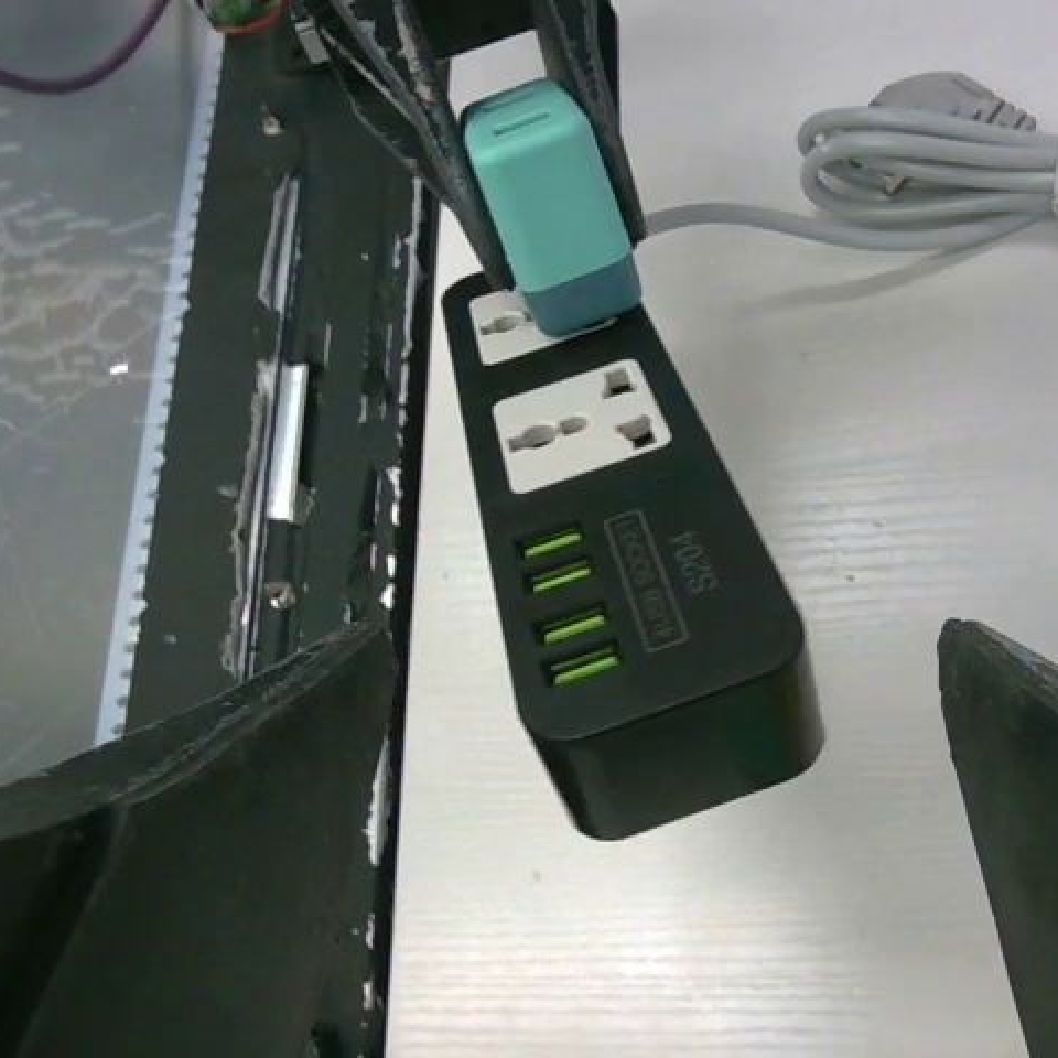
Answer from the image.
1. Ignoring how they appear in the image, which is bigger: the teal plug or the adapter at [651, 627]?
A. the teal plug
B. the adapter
B
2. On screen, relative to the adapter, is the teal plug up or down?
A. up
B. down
A
